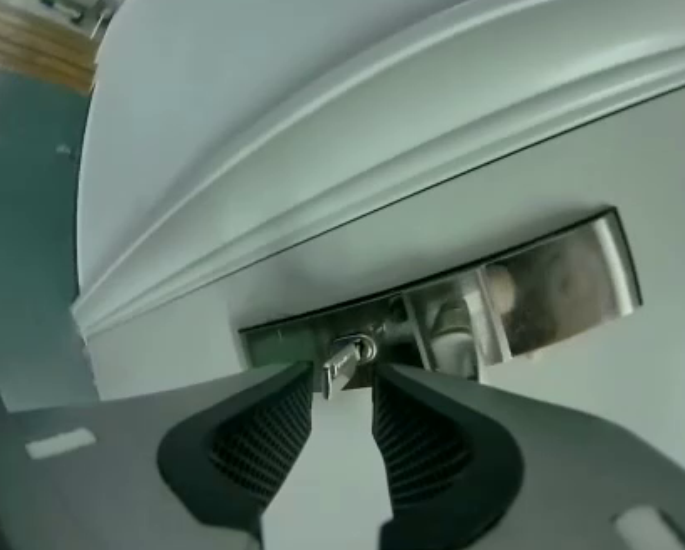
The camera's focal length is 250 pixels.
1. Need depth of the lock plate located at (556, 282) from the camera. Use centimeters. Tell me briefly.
The depth is 13.0 cm.
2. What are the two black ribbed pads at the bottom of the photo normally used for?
Gripping objects
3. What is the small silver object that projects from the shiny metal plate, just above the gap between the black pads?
A key
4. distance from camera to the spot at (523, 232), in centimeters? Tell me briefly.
The camera is 14.5 cm from the spot at (523, 232).
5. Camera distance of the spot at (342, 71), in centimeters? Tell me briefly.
15.6 cm from the camera.
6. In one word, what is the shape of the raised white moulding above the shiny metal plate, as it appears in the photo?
Curved
